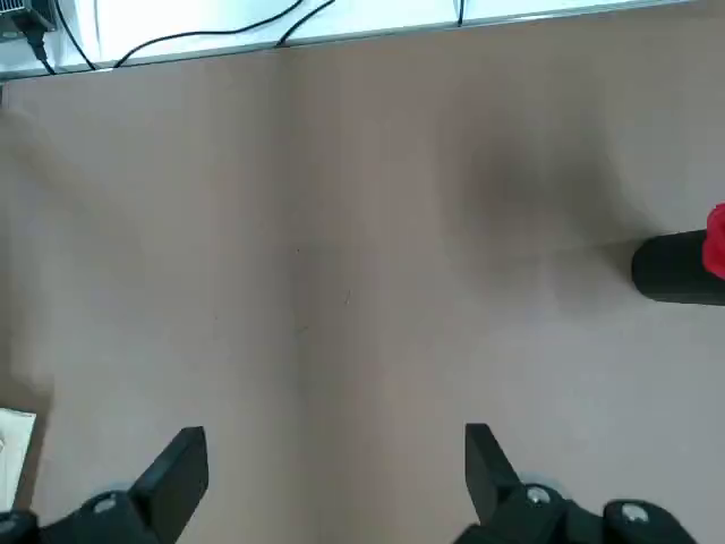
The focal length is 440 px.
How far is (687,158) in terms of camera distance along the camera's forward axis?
2.091 feet

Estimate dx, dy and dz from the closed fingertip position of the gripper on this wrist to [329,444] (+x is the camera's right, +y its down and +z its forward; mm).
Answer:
(-42, 194, 481)

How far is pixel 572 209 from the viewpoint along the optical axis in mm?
639

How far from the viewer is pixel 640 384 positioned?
0.630 meters

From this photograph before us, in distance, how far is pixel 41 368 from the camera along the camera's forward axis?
0.647 meters

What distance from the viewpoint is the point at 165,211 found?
650 millimetres

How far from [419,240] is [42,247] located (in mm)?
564

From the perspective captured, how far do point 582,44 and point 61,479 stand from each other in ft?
3.293

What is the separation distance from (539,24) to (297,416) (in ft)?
2.236

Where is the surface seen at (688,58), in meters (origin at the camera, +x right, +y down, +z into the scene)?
(0.477, -0.317, 0.641)

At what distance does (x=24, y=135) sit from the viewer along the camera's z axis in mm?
658

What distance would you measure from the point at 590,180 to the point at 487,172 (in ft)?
0.497

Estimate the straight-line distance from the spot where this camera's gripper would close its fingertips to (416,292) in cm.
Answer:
49.2

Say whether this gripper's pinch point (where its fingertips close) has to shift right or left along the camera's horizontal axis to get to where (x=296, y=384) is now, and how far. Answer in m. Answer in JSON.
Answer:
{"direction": "left", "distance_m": 0.090}

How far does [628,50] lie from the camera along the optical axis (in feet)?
2.112

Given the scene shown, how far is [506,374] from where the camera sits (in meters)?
0.634

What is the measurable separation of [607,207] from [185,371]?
2.181ft

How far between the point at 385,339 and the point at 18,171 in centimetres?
60.6

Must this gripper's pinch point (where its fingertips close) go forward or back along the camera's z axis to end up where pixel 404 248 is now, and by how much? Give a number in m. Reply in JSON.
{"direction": "forward", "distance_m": 0.486}

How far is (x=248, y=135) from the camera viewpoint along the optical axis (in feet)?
2.136

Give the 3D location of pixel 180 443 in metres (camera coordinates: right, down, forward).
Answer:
(-0.053, 0.049, 0.127)

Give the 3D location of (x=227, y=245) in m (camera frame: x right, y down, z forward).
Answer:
(-0.202, -0.042, 0.647)
